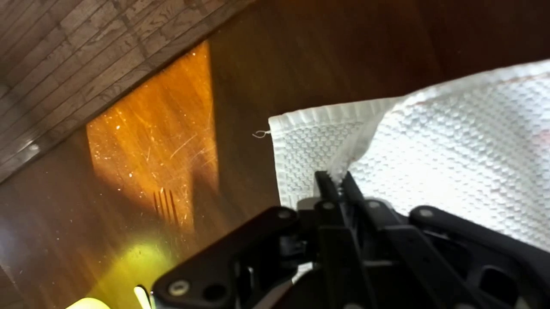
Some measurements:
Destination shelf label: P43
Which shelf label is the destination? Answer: The destination shelf label is P43.
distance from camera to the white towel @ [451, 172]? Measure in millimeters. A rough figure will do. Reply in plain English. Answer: I'd say 184mm.
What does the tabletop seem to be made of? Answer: The tabletop seems to be made of dark, glossy wood.
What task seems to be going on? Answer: The gripper seems to be folding or moving a white cloth on the table.
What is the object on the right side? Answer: A white textured towel
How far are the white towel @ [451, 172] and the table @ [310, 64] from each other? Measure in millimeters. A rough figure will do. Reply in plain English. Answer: ~107mm
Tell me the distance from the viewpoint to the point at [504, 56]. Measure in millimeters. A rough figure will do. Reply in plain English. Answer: The point at [504, 56] sits about 168mm away.
